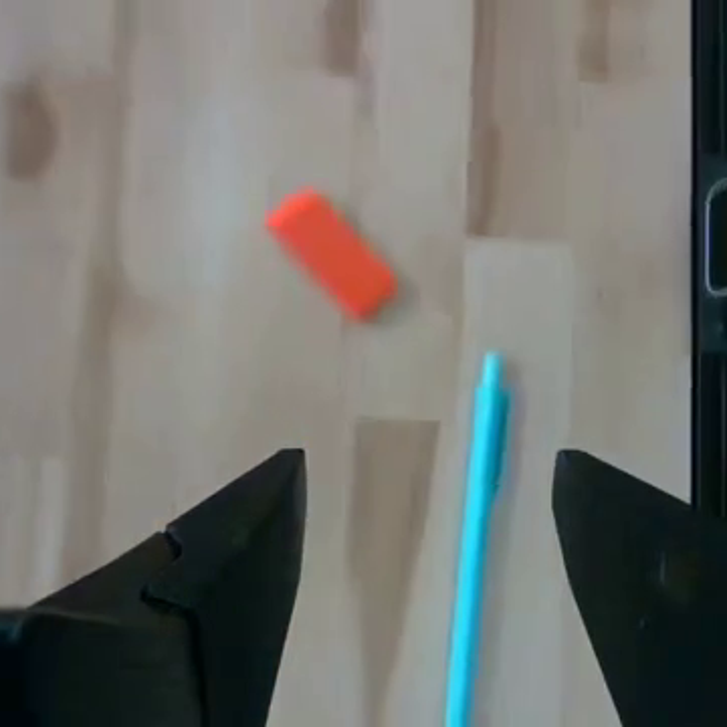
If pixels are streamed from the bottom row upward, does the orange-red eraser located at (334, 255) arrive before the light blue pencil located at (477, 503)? No
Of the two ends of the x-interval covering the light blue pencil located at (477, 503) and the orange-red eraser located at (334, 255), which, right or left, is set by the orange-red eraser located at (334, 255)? Left
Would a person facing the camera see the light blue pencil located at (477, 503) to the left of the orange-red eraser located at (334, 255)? Yes
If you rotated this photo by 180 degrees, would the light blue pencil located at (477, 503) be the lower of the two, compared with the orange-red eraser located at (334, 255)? No
